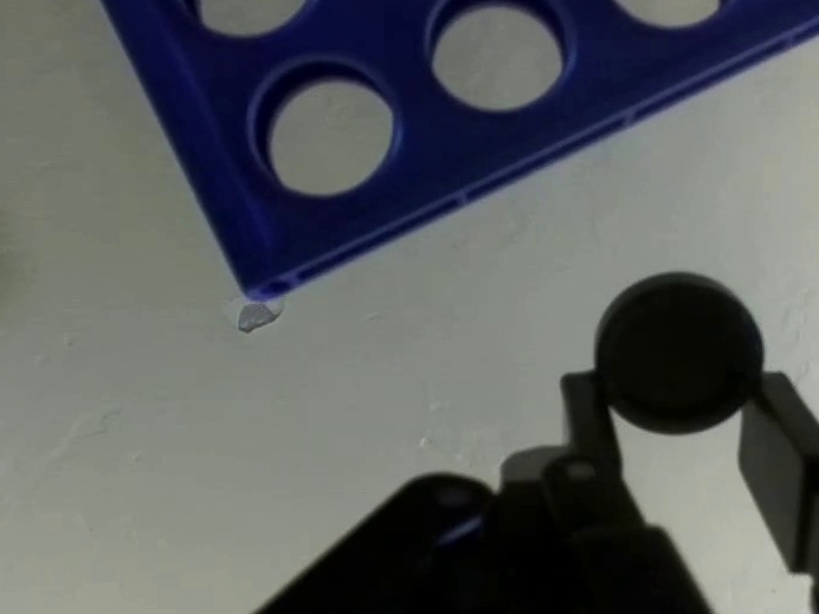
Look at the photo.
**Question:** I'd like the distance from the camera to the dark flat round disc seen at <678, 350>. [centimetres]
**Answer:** 16.9cm

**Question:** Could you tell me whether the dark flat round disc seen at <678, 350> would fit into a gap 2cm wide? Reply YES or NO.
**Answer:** NO

